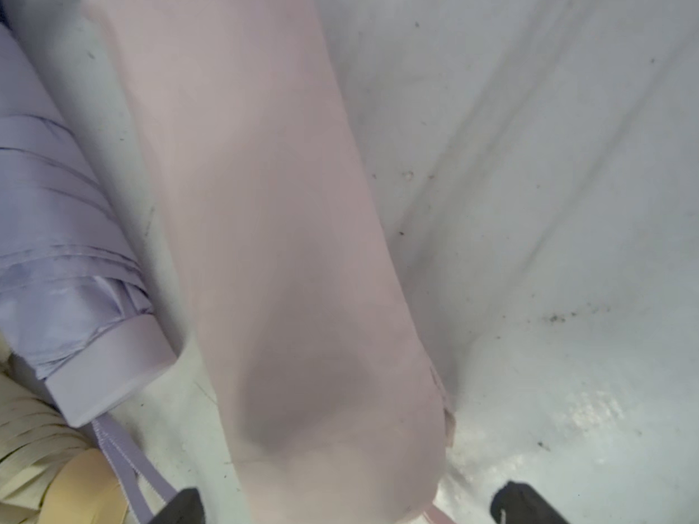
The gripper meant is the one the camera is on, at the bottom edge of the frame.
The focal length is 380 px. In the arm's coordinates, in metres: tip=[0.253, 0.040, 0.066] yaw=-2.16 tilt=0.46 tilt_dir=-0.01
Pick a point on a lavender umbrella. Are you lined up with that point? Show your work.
Lavender umbrella: at (43, 242)
Going straight down, the gripper lands at: (391, 421)
Gap right in the picture ≈ -0.126 m
Gap up in the picture ≈ 0.064 m
Picture right, in the arm's axes = (cos(yaw), sin(yaw)) = (cos(-2.16), sin(-2.16)) = (-0.556, -0.831)
Picture up, in the arm's axes = (-sin(yaw), cos(yaw)) = (0.831, -0.556)
Move = gap right · picture right + gap up · picture up = -0.126 · (-0.556, -0.831) + 0.064 · (0.831, -0.556) = (0.123, 0.069) m
New position = tip + move = (0.253, 0.040) + (0.123, 0.069) = (0.376, 0.109) m
Length of the move = √(0.123² + 0.069²) = 0.141 m
Lined up (within 0.02 m)? 0.141 ≥ 0.02, so no
